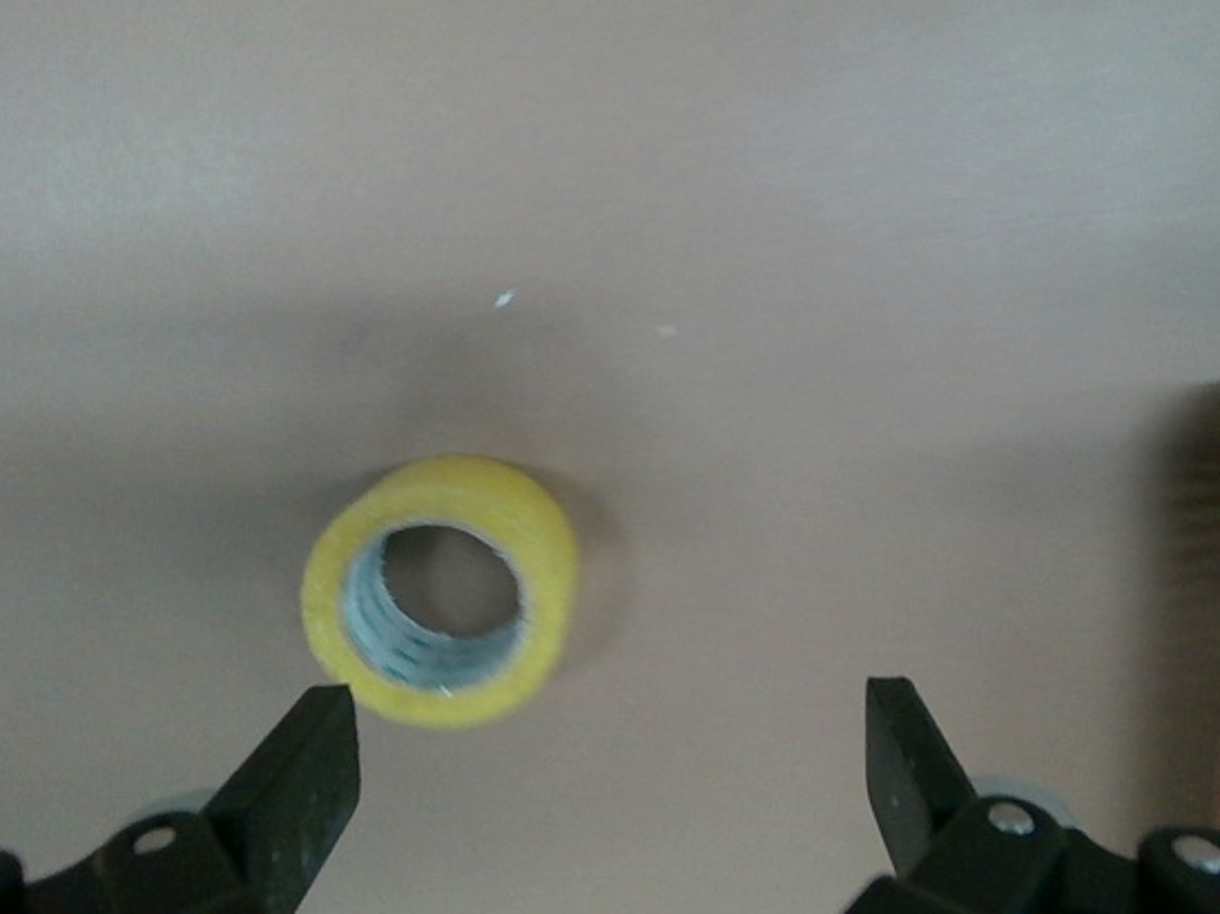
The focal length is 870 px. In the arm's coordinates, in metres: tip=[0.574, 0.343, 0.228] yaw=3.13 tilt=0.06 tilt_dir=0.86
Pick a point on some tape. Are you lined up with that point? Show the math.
Tape: at (413, 674)
Spot straight below the gripper: (660, 434)
Offset right in the picture ≈ -0.107 m
Offset up in the picture ≈ -0.097 m
Picture right, in the arm's axes = (cos(yaw), sin(yaw)) = (cos(3.13), sin(3.13)) = (-1.000, 0.012)
Picture up, in the arm's axes = (-sin(yaw), cos(yaw)) = (-0.012, -1.000)
Move = offset right · picture right + offset up · picture up = -0.107 · (-1.000, 0.012) + (-0.097) · (-0.012, -1.000) = (0.108, 0.096) m
Target = tip + move = (0.574, 0.343) + (0.108, 0.096) = (0.682, 0.439) m
Distance to move = √(0.108² + 0.096²) = 0.144 m
Lined up (within 0.02 m)? 0.144 ≥ 0.02, so no
